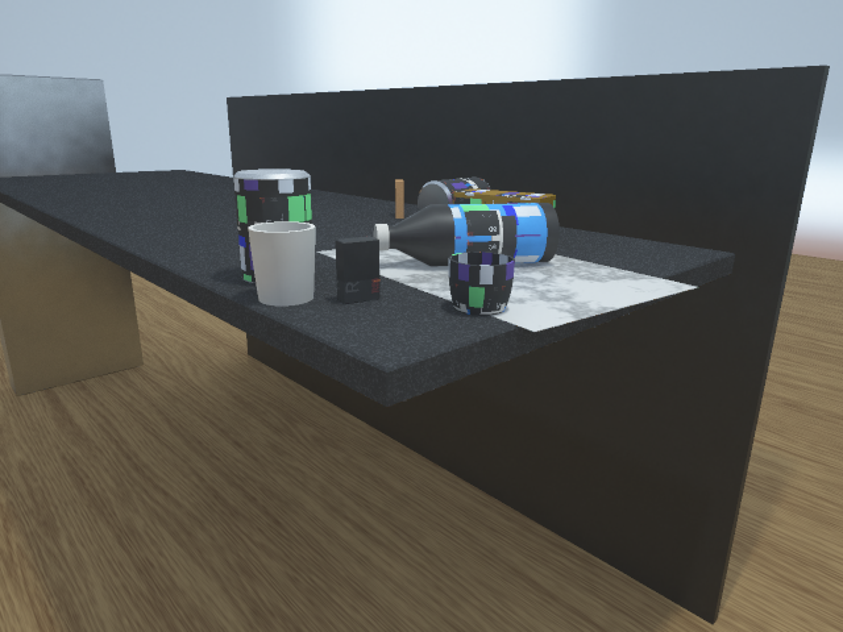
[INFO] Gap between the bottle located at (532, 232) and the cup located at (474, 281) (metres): 0.107
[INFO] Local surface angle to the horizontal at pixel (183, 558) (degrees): 0
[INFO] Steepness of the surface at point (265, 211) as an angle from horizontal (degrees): 90
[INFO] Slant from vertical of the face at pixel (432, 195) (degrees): 0
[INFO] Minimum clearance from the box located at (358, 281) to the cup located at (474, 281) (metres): 0.066
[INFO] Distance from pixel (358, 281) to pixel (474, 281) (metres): 0.110
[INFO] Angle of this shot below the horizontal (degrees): 18
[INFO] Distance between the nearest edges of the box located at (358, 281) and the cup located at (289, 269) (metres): 0.019
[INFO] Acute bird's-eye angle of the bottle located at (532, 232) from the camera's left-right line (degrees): 13
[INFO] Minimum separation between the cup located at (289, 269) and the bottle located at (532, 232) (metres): 0.106
